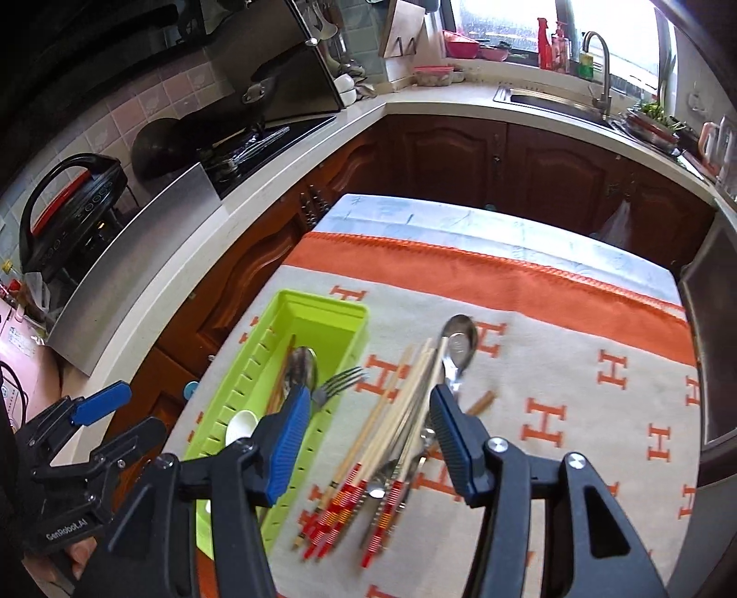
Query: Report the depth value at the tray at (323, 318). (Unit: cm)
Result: Roughly 33 centimeters
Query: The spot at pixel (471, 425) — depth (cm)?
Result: Roughly 9 centimeters
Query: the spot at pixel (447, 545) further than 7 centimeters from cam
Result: Yes
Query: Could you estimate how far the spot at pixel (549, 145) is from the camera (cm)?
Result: Roughly 53 centimeters
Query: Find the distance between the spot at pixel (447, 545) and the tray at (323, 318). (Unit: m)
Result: Roughly 0.28 meters
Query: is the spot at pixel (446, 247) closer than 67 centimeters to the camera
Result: Yes
